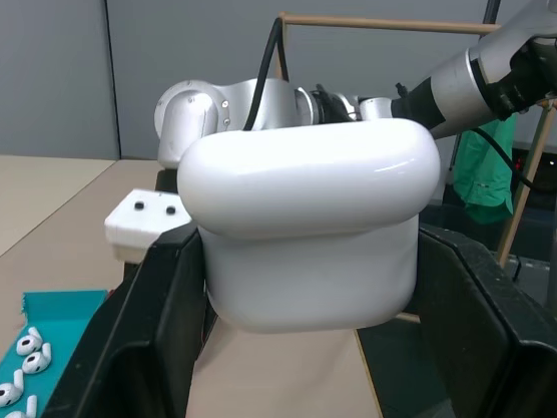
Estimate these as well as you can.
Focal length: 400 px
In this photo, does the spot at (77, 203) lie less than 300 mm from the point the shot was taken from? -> no
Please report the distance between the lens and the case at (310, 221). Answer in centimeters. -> Looks like 7.7 cm.
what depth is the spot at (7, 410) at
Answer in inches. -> Roughly 9.4 in.
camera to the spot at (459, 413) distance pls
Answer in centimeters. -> Around 7.1 cm.
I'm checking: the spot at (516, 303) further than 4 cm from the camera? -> yes
